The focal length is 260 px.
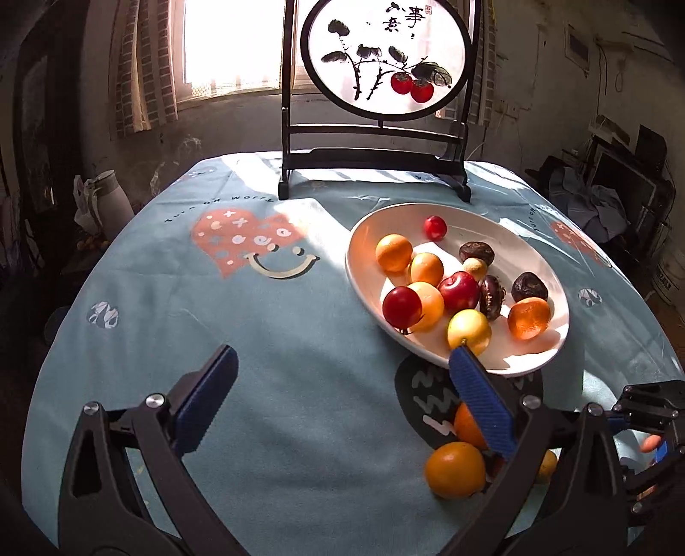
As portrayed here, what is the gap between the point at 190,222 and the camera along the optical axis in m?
0.318

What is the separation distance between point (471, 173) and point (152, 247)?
0.701 m

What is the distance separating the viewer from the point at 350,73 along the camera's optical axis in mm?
371

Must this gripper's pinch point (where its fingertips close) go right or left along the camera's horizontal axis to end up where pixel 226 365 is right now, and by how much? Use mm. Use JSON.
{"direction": "left", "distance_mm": 49}

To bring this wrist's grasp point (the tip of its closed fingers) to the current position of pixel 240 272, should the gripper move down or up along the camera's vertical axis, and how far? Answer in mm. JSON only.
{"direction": "up", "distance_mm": 33}

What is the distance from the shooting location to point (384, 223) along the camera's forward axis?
31.7 cm

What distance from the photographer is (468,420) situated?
0.136 meters

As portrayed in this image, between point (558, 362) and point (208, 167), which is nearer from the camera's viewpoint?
point (558, 362)

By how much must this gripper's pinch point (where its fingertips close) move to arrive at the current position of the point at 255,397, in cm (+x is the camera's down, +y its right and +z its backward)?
(5.7, -6.3, -3.7)

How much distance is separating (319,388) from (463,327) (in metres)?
0.116

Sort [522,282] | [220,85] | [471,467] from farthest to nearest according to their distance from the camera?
1. [220,85]
2. [522,282]
3. [471,467]

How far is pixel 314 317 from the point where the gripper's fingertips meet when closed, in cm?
10.2

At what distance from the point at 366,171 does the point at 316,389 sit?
0.470 meters

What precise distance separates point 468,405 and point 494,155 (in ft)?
4.377

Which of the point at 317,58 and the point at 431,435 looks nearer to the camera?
the point at 431,435

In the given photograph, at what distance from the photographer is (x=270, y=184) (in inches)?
17.67

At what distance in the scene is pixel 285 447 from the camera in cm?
14.3

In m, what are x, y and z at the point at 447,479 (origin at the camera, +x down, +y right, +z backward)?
(0.119, 0.060, -0.106)

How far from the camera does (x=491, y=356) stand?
0.639ft

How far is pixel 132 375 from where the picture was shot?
0.515 feet

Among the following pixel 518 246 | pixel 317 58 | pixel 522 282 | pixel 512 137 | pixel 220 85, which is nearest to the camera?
pixel 522 282

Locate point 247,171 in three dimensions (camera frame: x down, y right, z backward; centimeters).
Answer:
(-21.1, -20.0, -50.1)

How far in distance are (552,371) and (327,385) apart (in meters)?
0.218

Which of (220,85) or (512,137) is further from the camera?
(512,137)

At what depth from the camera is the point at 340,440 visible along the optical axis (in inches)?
5.91

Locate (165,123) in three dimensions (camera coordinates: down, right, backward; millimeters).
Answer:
(-593, -710, -754)

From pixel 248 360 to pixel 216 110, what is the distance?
107.0cm
